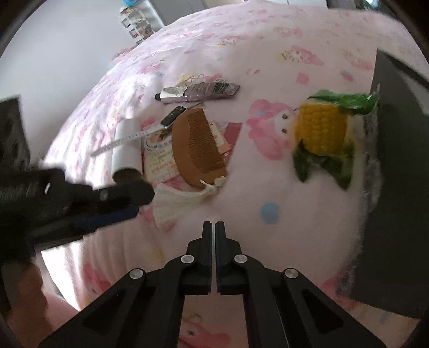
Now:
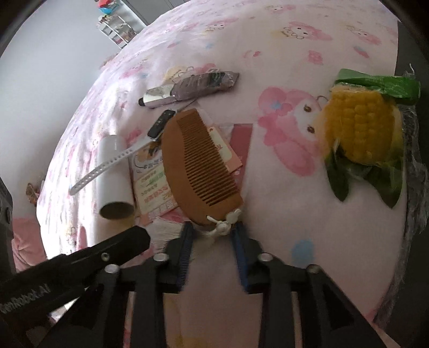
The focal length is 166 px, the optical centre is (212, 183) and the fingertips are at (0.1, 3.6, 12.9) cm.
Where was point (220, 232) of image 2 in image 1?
[208, 191]
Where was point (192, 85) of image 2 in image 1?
[202, 90]
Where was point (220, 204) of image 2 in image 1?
[210, 173]
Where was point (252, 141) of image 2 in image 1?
[240, 135]
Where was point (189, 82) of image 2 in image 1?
[199, 87]
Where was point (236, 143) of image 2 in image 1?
[228, 135]
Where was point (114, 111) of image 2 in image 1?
[131, 101]
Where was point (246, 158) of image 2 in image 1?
[234, 145]
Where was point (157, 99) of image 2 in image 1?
[172, 96]
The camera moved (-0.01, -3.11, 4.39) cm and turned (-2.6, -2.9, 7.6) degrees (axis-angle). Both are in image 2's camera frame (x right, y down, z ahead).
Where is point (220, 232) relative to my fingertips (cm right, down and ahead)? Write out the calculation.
In image 1: (208, 191)
Lens distortion: small
With the camera's turn undone = (208, 191) rotated by (2.6, 2.9, -7.6) degrees = (217, 183)
Shift in y = 183 - 232 = -49 px
Pixels from centre = 183 - 183 = 0 px
Depth = (focal length · move down - pixels from centre · move ahead) / shift = (166 · (-3.11) - 0 · 4.39) / (-49) = (-516.26 - 0) / (-49) = -516.26 / (-49) = 10.5 cm
Right of the camera = (x - centre x) · depth / focal length = (220 - 212) · 10.5 / 166 = 0.5 cm
Down from the camera = (y - centre y) · depth / focal length = (232 - 183) · 10.5 / 166 = 3.1 cm
From the fingertips = (right, down, depth) - fingertips = (0.5, 3.1, 10.5) - (0.1, 3.6, 12.9) = (0.4, -0.5, -2.4) cm
Would the fingertips close on that exact spot? maybe
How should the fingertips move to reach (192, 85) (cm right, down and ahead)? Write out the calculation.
In image 1: (202, 90)
Lens distortion: too large to triangulate
Depth by eye ≈ 16.6 cm
Right of the camera ≈ -2.2 cm
Down from the camera ≈ -11.2 cm
From the fingertips = (right, down, depth) - fingertips = (-2.2, -11.2, 16.6) - (0.1, 3.6, 12.9) = (-2.3, -14.8, 3.7) cm
Would the fingertips close on that exact spot? no
